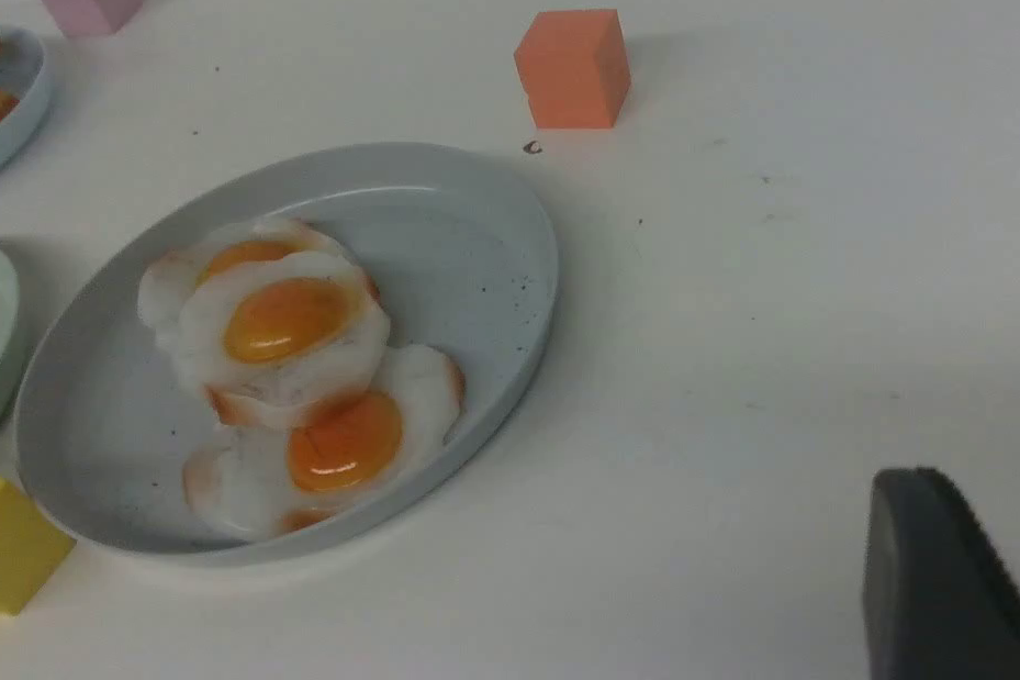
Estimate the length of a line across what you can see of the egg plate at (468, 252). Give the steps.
Actual size ≈ 18.3 cm
Opposite edges: (44, 509), (545, 208)
Size in pixels = √((545 − 44)² + (509 − 208)²) = 584 px
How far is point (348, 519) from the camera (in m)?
0.274
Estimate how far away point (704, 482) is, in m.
0.280
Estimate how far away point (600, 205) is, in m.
0.376
